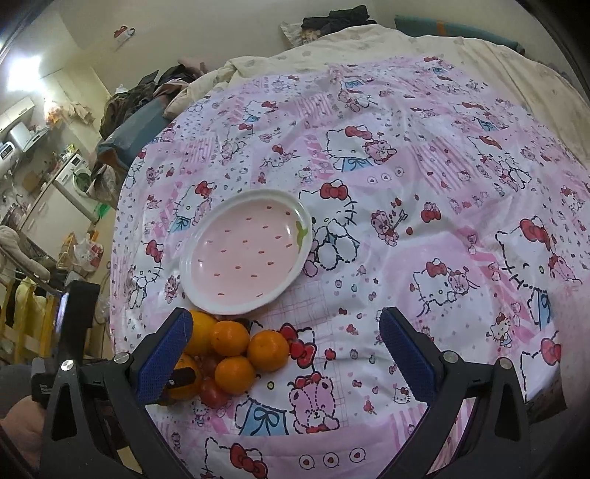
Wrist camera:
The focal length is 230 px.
hey which is further back, the spot at pixel (280, 257) or the spot at pixel (136, 362)
Reply in plain English.
I think the spot at pixel (280, 257).
Estimate the distance from the camera to the spot at pixel (246, 357). Reply in plain English.
The camera is 213 mm from the spot at pixel (246, 357).
If I'm looking through this camera, how far away is the spot at pixel (289, 131)? Reply in plain English.
Roughly 431 mm from the viewpoint.
Say which is more distant from the camera: the spot at pixel (184, 427) or the spot at pixel (435, 90). Reply in plain English.
The more distant is the spot at pixel (435, 90).
Give the 3D distance separating the spot at pixel (136, 362) and the spot at pixel (435, 90). Reply in plain English.
Just about 687 mm.
How much distance separates the camera from the spot at pixel (97, 264)? Reply in plain English.
1443 mm from the camera.
